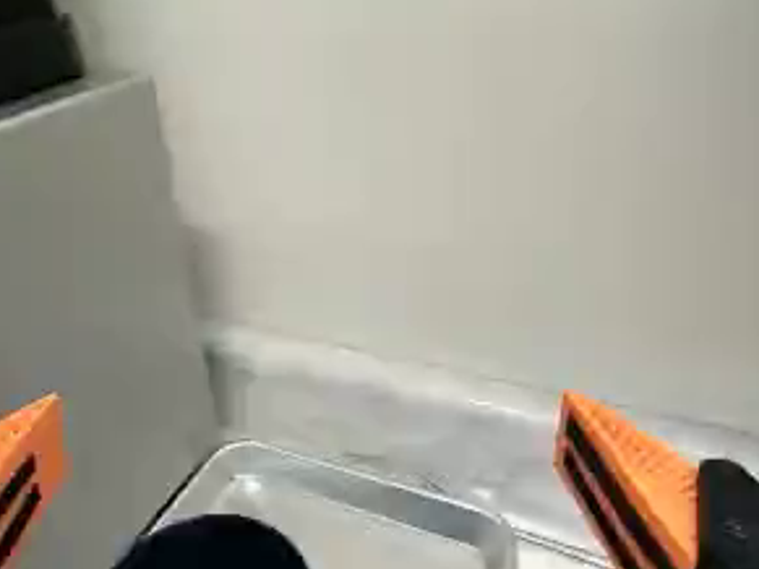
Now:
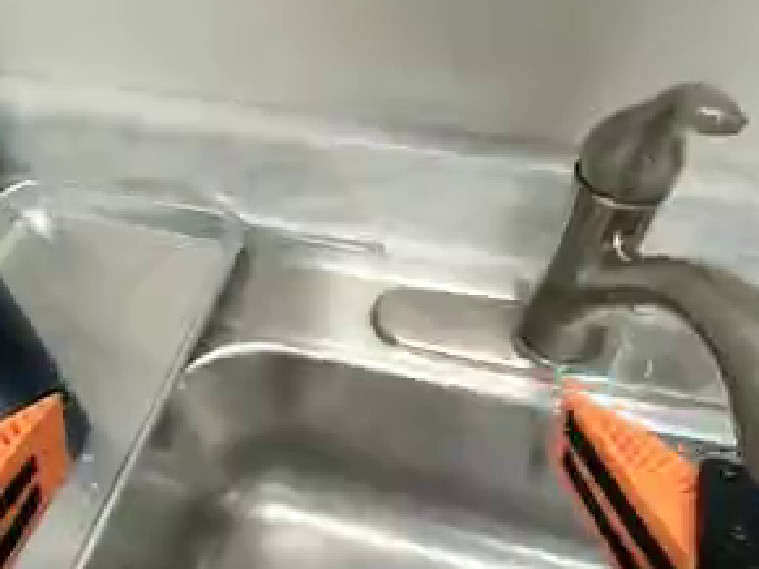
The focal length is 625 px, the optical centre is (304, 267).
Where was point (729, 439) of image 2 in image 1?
out of view
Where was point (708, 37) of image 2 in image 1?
out of view
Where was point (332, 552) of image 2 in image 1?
out of view
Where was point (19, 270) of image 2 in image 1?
hidden
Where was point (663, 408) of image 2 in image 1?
out of view
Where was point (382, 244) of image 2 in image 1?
out of view
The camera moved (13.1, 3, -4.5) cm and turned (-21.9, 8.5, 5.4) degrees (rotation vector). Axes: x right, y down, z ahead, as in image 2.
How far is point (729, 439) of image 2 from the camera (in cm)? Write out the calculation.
In image 1: out of view, so can't triangulate
Depth by eye ~ 40.5 cm
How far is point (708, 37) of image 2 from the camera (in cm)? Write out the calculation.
In image 1: out of view, so can't triangulate
Depth by eye ~ 37.0 cm
